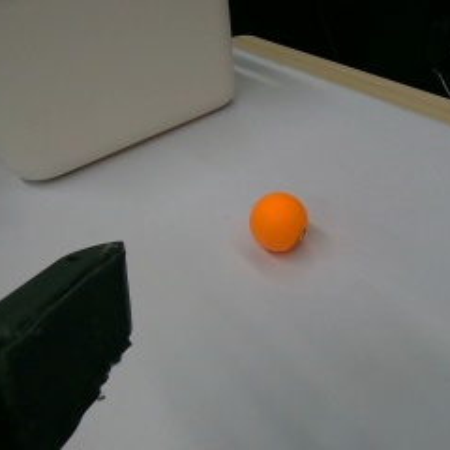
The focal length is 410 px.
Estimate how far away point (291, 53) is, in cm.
63.7
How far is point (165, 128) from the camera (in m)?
0.410
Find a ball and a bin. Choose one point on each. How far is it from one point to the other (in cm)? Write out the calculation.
Ball: at (280, 222), depth ~ 26.1 cm
Bin: at (96, 75), depth ~ 33.6 cm
Difference in the image plane ~ 19.6 cm
Depth difference = 33.6 - 26.1 = 7.5 cm
Straight-line distance = sqrt(difference in the image plane**2 + depth difference**2) = sqrt(19.6**2 + 7.5**2) = 21.0 cm
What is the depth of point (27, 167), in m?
0.340
